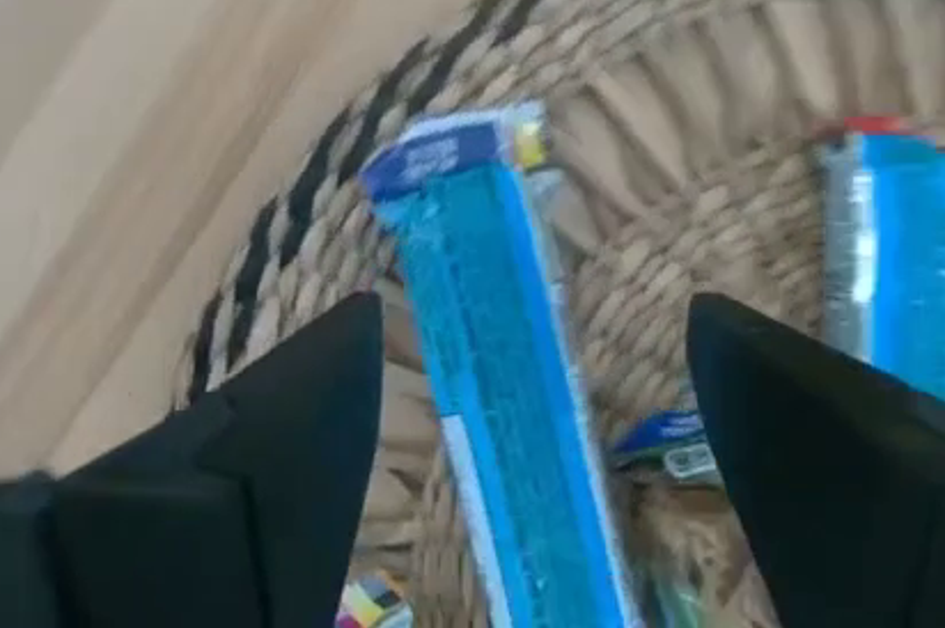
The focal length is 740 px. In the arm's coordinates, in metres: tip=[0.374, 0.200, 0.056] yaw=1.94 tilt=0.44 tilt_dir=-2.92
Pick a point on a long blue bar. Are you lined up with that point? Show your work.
Long blue bar: pixel (501, 356)
Where the gripper would land: (505, 323)
Gap right in the image: about -0.001 m
Gap up in the image: about -0.006 m
Image right, in the arm's axes = (cos(yaw), sin(yaw)) = (cos(1.94), sin(1.94)) = (-0.361, 0.933)
Image up, in the arm's axes = (-sin(yaw), cos(yaw)) = (-0.933, -0.361)
Move = gap right * image right + gap up * image up = -0.001 * (-0.361, 0.933) + (-0.006) * (-0.933, -0.361) = (0.006, 0.001) m
Target = tip + move = (0.374, 0.200) + (0.006, 0.001) = (0.380, 0.201) m
Length of the move = sqrt(0.006^2 + 0.001^2) = 0.006 m
Lined up (within 0.02 m)? 0.006 < 0.02, so yes
